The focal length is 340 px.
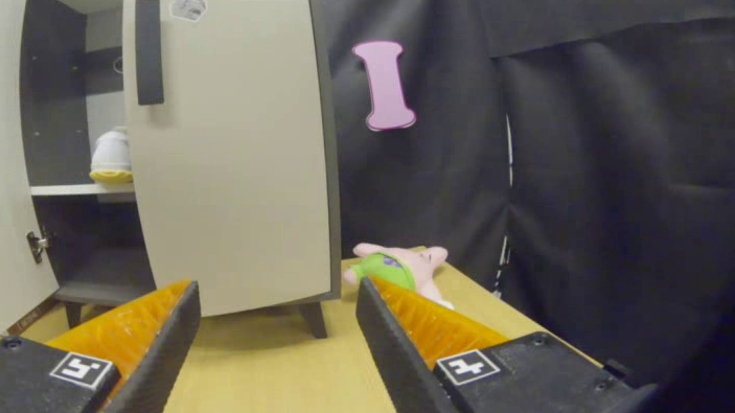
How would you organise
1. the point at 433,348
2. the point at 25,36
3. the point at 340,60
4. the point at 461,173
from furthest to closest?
the point at 461,173 > the point at 340,60 > the point at 25,36 > the point at 433,348

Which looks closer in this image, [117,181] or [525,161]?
[117,181]

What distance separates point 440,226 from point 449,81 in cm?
54.1

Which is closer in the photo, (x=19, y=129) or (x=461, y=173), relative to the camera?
(x=19, y=129)

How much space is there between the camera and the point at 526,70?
931 millimetres

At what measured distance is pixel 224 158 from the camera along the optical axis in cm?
38.3

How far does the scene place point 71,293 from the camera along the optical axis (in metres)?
0.384

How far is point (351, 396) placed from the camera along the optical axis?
42.0cm

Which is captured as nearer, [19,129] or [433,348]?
[433,348]

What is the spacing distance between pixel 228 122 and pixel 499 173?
1.009m

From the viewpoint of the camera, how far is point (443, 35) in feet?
3.198

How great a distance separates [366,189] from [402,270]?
0.388 m

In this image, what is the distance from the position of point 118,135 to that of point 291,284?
350mm

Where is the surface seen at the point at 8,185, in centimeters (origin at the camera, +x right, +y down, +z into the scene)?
(-51.0, -0.5, 27.6)

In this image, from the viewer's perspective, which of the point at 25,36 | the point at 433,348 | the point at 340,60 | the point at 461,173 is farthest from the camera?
the point at 461,173

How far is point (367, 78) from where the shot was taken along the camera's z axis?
93.1 cm

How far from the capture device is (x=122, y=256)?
0.554 metres

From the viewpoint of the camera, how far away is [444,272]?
817 mm

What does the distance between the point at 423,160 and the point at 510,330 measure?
0.663 m

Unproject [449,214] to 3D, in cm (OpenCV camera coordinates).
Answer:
(28.3, 3.9, 113.6)

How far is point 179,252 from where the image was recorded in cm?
39.2

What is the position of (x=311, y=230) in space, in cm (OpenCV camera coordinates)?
(-7.8, 3.9, 46.9)

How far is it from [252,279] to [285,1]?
445mm
